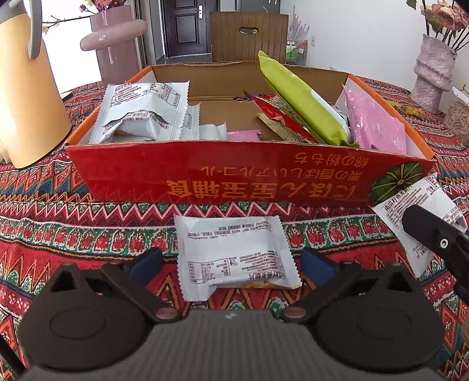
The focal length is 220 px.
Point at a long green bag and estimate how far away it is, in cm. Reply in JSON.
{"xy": [308, 103], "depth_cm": 16.0}
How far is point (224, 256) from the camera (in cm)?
14.1
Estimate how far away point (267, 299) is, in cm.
13.2
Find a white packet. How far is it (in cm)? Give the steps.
Pixel: (234, 255)
Edges: (177, 259), (291, 252)
Apparent size = √((291 − 177)² + (259 − 252)²) = 114 px
Actual size ≈ 8.0 cm
Depth = focal length × actual size / apparent size = 220 × 8.0 / 114 = 15.4 cm
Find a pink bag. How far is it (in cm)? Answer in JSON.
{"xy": [375, 123], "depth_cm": 15.2}
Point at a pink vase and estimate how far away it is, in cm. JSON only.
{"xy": [117, 44], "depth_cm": 31.1}
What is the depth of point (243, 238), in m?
0.15
